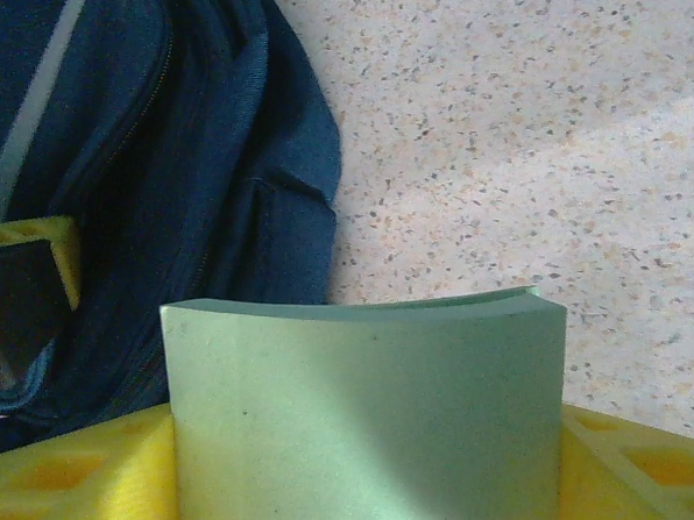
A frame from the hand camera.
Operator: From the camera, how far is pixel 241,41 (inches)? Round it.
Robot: 8 in or so.
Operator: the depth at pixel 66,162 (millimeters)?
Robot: Around 206 mm.
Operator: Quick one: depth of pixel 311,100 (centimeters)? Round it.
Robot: 21 cm.
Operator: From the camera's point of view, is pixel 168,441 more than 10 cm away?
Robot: no
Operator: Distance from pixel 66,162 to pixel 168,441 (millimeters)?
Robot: Close to 175 mm.
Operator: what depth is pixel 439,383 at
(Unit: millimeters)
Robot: 65 mm.
